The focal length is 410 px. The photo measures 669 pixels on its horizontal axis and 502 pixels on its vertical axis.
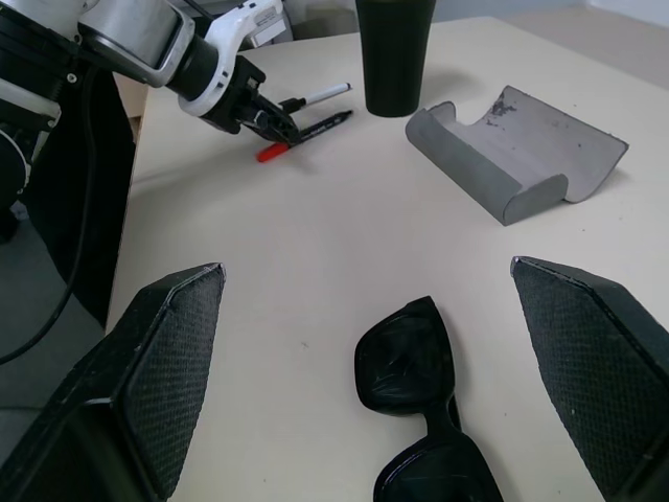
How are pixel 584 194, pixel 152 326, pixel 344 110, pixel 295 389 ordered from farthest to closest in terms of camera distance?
pixel 344 110 → pixel 584 194 → pixel 295 389 → pixel 152 326

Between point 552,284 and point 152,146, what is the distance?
456mm

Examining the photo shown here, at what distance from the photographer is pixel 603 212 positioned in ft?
1.03

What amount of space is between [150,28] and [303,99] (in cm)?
21.6

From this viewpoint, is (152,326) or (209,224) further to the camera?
(209,224)

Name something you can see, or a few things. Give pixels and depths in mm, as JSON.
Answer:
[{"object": "sunglasses", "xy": [413, 402], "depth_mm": 205}]

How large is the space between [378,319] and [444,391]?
0.213 feet

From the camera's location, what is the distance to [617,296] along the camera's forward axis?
72 mm

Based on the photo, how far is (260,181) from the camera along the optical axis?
383 mm

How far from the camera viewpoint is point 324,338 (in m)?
0.25

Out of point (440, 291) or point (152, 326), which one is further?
point (440, 291)

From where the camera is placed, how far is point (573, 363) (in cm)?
7.7

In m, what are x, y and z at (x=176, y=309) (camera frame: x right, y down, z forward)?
(-0.028, 0.011, 0.073)

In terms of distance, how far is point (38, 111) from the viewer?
26.7cm

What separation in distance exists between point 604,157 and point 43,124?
42.0 cm

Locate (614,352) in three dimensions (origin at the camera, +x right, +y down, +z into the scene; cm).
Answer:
(4.6, 1.7, 6.6)

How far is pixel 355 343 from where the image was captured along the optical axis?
0.802 ft

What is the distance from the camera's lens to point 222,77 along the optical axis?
13.24 inches
